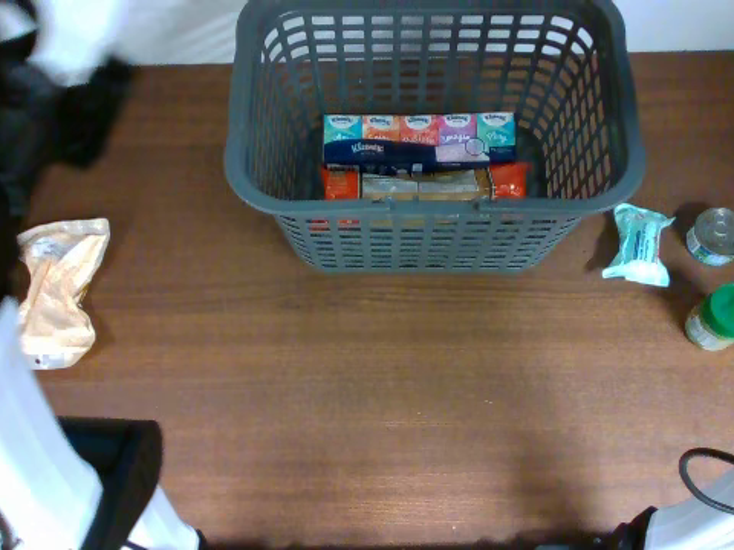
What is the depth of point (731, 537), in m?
0.57
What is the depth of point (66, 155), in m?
0.45
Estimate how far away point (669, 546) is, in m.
0.64
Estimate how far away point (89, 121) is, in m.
0.43
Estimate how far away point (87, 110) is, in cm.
43.0
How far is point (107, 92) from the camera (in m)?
0.42
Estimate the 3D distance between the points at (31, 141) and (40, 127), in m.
0.02
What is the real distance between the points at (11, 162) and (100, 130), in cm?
11.0
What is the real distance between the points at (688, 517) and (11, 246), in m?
0.59
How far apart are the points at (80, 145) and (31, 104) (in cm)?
7.5
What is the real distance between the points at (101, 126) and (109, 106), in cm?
1.5
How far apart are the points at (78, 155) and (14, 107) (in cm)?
9.2
